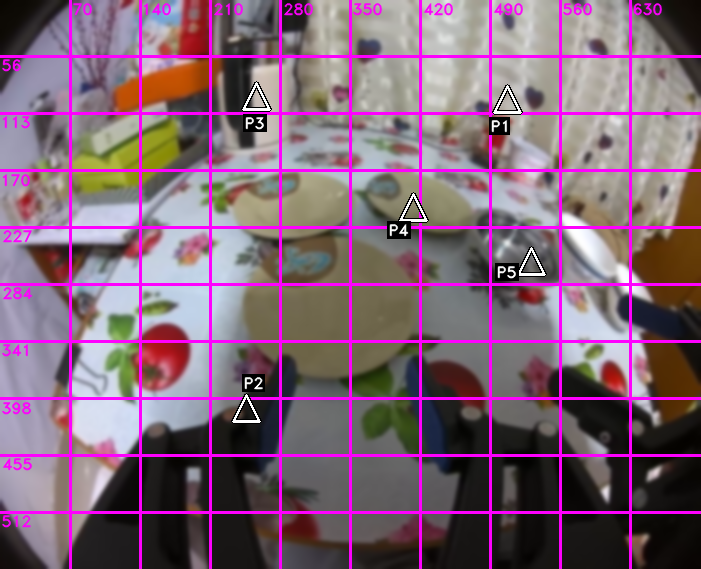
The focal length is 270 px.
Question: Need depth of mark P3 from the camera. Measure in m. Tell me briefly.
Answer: Mark P3 sits about 0.355 meters away.

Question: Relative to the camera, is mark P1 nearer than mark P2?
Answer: no

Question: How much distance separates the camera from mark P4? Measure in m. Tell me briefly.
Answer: Roughly 0.337 meters from the viewpoint.

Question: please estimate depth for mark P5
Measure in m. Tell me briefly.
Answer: Looks like 0.285 meters.

